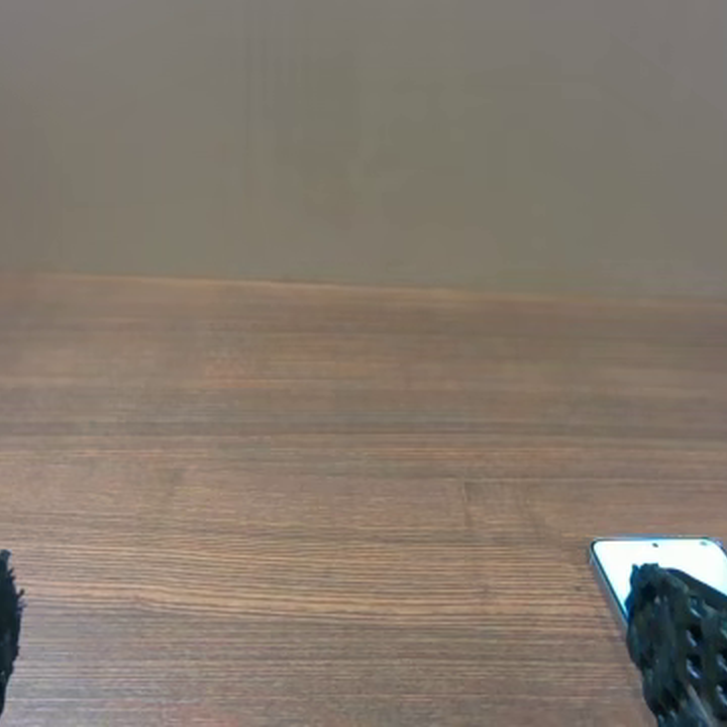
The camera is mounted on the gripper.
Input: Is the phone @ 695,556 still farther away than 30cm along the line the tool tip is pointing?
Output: Nope
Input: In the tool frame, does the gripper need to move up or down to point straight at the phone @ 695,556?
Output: Down
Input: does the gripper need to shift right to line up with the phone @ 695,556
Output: Yep
